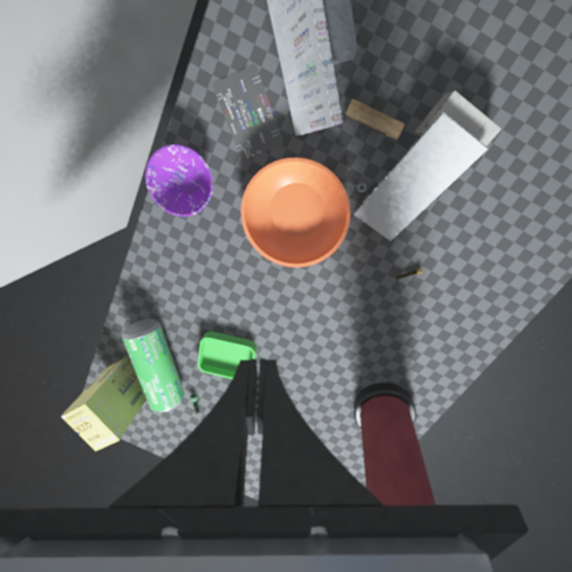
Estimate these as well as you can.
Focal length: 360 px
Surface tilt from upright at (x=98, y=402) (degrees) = 0
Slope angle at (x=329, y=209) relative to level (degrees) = 31
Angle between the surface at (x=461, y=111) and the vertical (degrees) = 90
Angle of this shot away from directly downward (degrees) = 24
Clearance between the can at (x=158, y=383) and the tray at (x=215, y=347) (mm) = 36
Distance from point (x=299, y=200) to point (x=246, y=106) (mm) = 120
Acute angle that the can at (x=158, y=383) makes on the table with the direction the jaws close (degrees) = 80
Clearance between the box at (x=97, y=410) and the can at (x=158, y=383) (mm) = 7
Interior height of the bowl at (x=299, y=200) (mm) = 29
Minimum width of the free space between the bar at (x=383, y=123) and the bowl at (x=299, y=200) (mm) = 57
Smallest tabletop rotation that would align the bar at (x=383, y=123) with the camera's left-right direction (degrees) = 23
